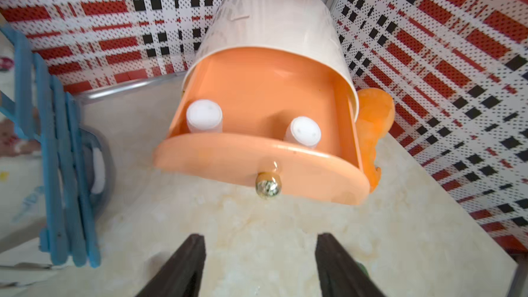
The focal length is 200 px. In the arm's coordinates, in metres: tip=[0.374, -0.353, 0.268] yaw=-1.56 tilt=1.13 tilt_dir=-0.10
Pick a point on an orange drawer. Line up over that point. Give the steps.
Orange drawer: at (257, 86)
Where the gripper would land: (221, 278)
Error right in the image ≈ 0.015 m
Error up in the image ≈ 0.186 m
Image right, in the arm's axes = (cos(yaw), sin(yaw)) = (cos(-1.56), sin(-1.56)) = (0.011, -1.000)
Image up, in the arm's axes = (-sin(yaw), cos(yaw)) = (1.000, 0.011)
Move = error right × image right + error up × image up = 0.015 × (0.011, -1.000) + 0.186 × (1.000, 0.011) = (0.186, -0.013) m
New position = tip + move = (0.374, -0.353) + (0.186, -0.013) = (0.560, -0.366) m
Length of the move = √(0.186² + (-0.013)²) = 0.186 m
Lined up to begin with (within 0.02 m)? 0.186 ≥ 0.02, so no
